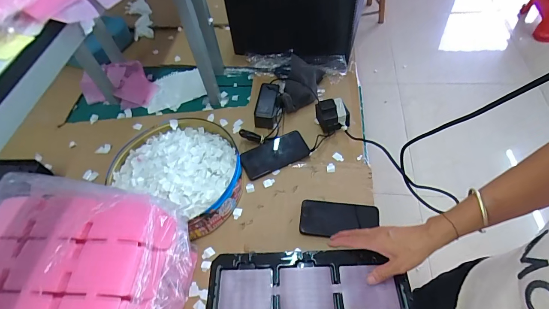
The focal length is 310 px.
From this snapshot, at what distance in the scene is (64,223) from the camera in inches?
20.57

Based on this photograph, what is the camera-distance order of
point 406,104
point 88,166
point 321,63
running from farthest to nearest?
point 406,104 > point 321,63 > point 88,166

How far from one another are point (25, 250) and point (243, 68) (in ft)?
2.37

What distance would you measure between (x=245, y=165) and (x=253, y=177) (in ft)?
0.12

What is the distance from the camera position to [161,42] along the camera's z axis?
1.15 m

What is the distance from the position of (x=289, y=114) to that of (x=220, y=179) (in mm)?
286

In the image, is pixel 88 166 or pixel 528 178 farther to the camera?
pixel 88 166

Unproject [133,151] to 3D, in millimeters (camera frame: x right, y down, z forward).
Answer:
(-344, -7, 765)

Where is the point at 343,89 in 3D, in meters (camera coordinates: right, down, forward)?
(0.204, -0.191, 0.928)

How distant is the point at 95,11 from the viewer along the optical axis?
415 millimetres

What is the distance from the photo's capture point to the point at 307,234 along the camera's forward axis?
26.30 inches

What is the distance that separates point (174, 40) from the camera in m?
1.16

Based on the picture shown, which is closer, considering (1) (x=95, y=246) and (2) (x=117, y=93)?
(1) (x=95, y=246)

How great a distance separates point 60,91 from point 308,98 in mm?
731

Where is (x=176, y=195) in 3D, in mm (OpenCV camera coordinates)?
(-217, 90, 694)

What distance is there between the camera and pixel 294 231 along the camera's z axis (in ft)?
2.23

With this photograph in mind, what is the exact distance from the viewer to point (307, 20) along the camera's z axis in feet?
3.30

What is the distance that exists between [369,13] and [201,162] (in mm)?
2021

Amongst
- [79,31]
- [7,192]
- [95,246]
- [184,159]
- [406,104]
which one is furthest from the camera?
[406,104]

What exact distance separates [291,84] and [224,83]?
244 millimetres

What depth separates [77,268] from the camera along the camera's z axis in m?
0.48

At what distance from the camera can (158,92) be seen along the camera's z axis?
980mm

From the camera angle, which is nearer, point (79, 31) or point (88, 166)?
point (79, 31)
